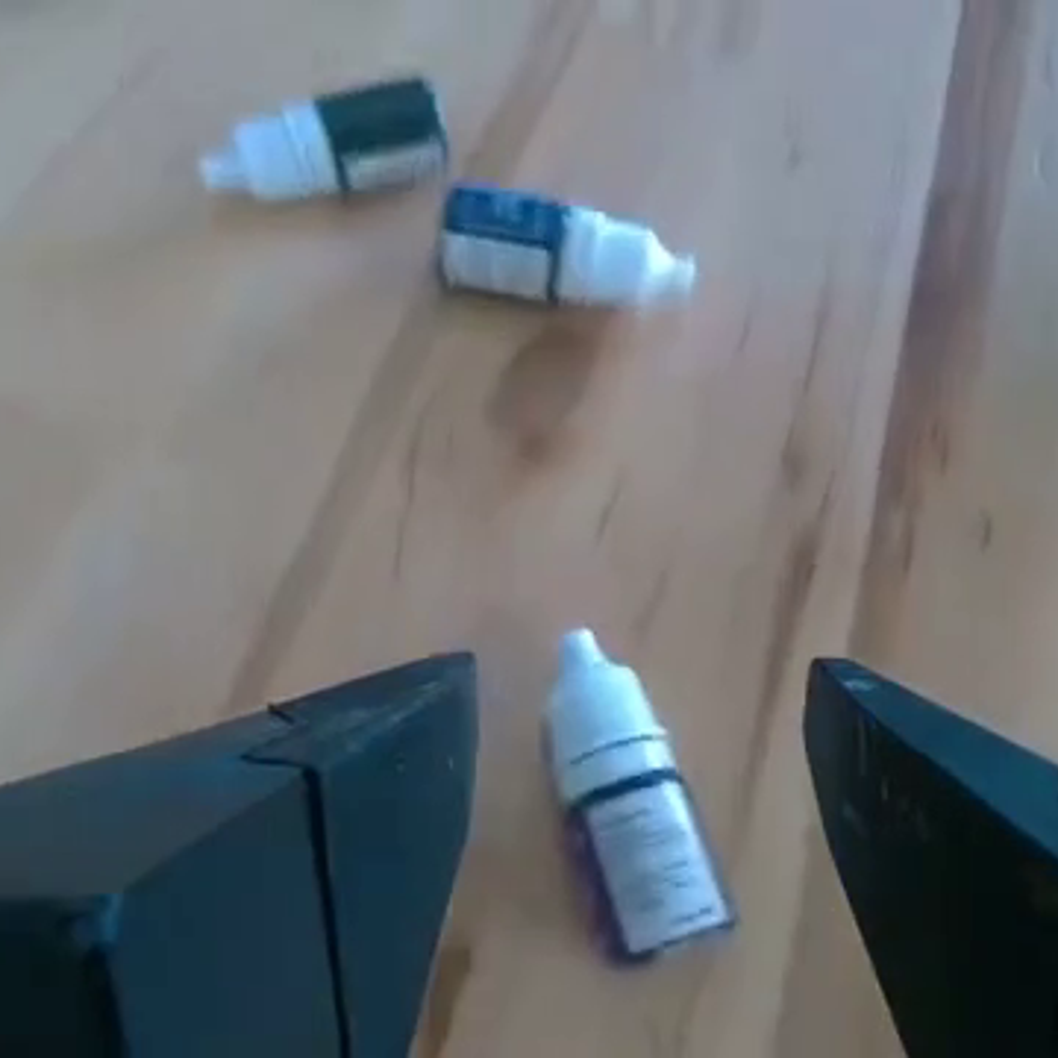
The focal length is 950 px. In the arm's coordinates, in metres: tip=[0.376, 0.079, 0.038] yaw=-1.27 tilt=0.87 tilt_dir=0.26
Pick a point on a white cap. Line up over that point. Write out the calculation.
White cap: pixel (609, 739)
Spot straight below the gripper: (630, 760)
Gap right in the image: about -0.003 m
Gap up in the image: about 0.003 m
Image right, in the arm's axes = (cos(yaw), sin(yaw)) = (cos(-1.27), sin(-1.27)) = (0.296, -0.955)
Image up, in the arm's axes = (-sin(yaw), cos(yaw)) = (0.955, 0.296)
Move = gap right * image right + gap up * image up = -0.003 * (0.296, -0.955) + 0.003 * (0.955, 0.296) = (0.002, 0.004) m
Goal = tip + move = (0.376, 0.079) + (0.002, 0.004) = (0.378, 0.083) m
Distance to move = sqrt(0.002^2 + 0.004^2) = 0.004 m
Lined up before the move (within 0.02 m)? 0.004 < 0.02, so yes
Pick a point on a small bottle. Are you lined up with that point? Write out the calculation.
Small bottle: pixel (642, 853)
Spot straight below the gripper: (630, 760)
Gap right in the image: about 0.001 m
Gap up in the image: about -0.013 m
Image right, in the arm's axes = (cos(yaw), sin(yaw)) = (cos(-1.27), sin(-1.27)) = (0.296, -0.955)
Image up, in the arm's axes = (-sin(yaw), cos(yaw)) = (0.955, 0.296)
Move = gap right * image right + gap up * image up = 0.001 * (0.296, -0.955) + (-0.013) * (0.955, 0.296) = (-0.012, -0.005) m
Goal = tip + move = (0.376, 0.079) + (-0.012, -0.005) = (0.364, 0.074) m
Distance to move = sqrt((-0.012)^2 + (-0.005)^2) = 0.013 m
Lined up (within 0.02 m)? 0.013 < 0.02, so yes
